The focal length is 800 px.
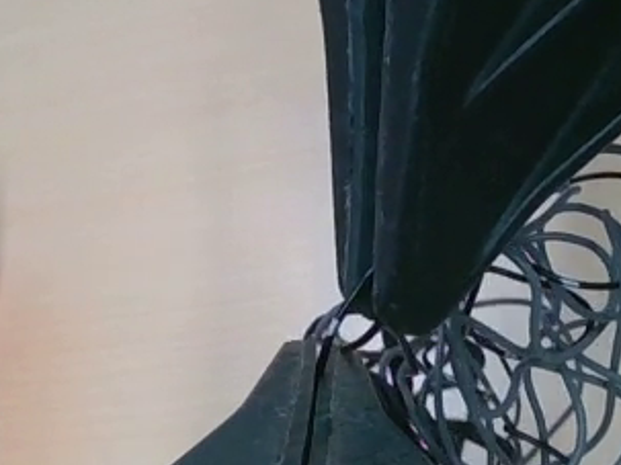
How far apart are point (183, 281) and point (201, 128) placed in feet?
0.25

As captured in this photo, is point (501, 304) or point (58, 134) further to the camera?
point (58, 134)

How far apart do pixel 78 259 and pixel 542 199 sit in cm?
28.4

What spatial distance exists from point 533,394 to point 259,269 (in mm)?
129

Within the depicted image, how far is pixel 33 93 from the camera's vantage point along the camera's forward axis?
0.42 metres

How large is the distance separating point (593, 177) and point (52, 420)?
0.24 metres

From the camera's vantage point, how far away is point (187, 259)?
35.4cm

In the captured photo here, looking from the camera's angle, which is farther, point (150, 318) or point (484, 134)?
point (150, 318)

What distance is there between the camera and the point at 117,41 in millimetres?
421

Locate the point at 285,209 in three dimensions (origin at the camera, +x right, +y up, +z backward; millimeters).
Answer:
(-10, 9, -349)

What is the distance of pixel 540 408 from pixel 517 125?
0.17 metres

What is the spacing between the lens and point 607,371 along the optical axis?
0.27m

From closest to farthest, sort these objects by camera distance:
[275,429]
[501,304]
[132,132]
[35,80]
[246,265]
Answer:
[275,429] → [501,304] → [246,265] → [132,132] → [35,80]

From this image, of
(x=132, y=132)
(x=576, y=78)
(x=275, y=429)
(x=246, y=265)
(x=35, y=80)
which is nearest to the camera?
(x=275, y=429)

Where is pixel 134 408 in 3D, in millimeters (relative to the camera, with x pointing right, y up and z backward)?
(-72, -73, -331)

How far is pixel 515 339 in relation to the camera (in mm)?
296

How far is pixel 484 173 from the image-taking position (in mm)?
117

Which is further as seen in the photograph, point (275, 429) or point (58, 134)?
point (58, 134)

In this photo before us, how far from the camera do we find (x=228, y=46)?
1.305 ft

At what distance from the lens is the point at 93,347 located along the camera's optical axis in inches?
13.76

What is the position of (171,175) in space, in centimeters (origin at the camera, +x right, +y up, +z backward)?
(-6.4, 2.6, -37.5)

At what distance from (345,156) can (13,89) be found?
351 millimetres

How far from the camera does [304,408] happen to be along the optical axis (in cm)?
10.6
